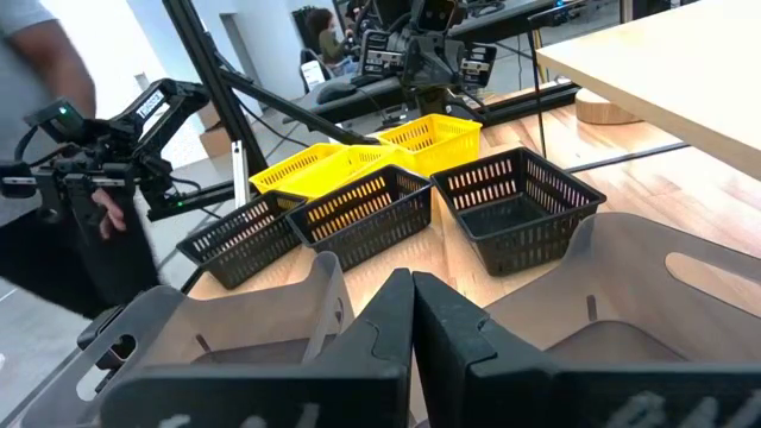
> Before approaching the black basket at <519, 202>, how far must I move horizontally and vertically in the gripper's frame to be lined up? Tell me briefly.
The gripper should go 15.0 centimeters right and 8.5 centimeters down.
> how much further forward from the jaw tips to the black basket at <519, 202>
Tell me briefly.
Roughly 32.3 centimeters.
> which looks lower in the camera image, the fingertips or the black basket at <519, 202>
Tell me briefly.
In the camera image, the fingertips appear lower than the black basket at <519, 202>.
